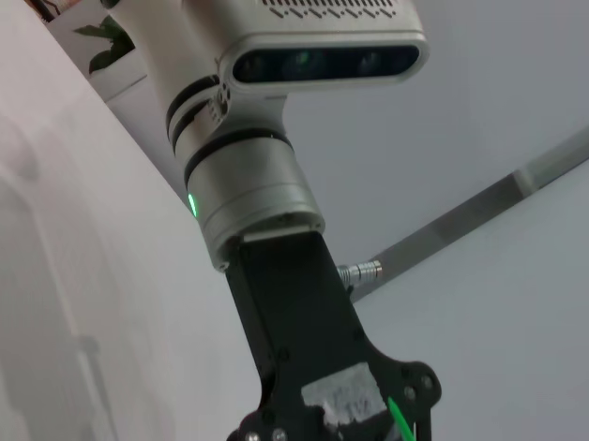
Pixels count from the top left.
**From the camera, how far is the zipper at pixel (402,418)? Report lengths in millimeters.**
roughly 152 mm

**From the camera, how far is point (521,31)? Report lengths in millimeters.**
roughly 679 mm

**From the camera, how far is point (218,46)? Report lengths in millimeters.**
roughly 154 mm

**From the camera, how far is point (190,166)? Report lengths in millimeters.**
roughly 208 mm

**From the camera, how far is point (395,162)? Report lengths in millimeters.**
roughly 744 mm

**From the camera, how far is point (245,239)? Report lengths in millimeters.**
roughly 187 mm

